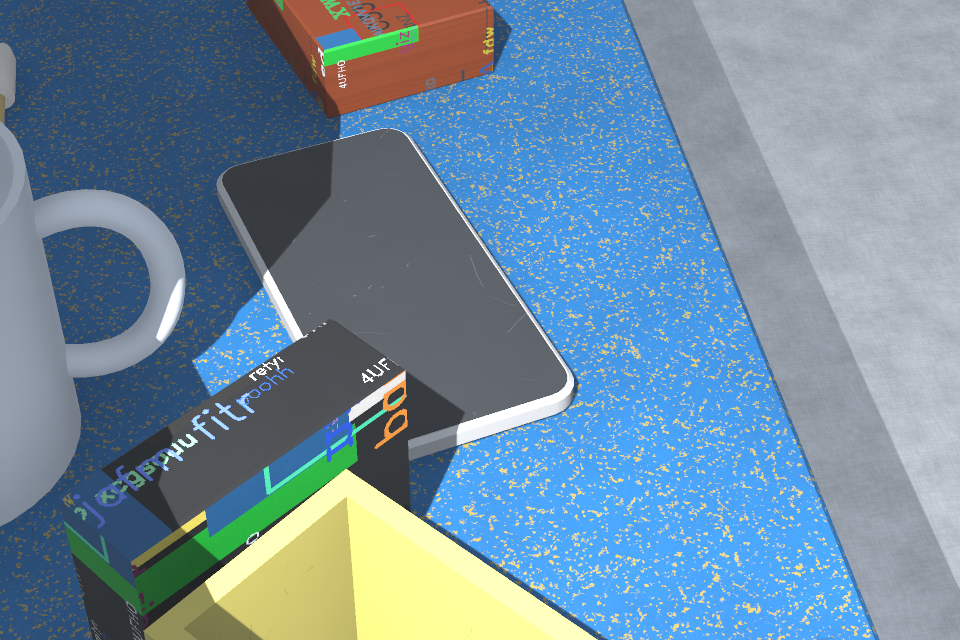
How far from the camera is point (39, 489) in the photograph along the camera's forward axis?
48.8cm

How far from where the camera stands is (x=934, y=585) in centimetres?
152.7

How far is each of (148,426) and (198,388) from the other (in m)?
0.021

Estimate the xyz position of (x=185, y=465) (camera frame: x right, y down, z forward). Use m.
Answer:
(-0.070, 0.034, 0.407)

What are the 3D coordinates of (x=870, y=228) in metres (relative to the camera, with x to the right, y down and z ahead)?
(0.429, -0.101, 1.892)

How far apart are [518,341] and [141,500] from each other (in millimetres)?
160

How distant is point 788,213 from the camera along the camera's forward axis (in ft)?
6.269

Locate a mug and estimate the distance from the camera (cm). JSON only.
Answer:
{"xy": [36, 328], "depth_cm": 46.4}

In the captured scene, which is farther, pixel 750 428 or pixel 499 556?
pixel 750 428

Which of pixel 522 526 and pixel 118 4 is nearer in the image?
pixel 522 526

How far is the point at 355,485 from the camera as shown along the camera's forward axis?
401 millimetres

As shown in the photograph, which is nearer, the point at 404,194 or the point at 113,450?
the point at 113,450

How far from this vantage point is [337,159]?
594 millimetres

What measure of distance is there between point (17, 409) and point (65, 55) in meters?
0.229

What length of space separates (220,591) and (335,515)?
0.113 ft

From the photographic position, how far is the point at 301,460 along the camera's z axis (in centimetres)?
41.8

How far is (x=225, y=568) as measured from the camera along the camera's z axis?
38.2cm

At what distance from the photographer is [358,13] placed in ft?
2.044
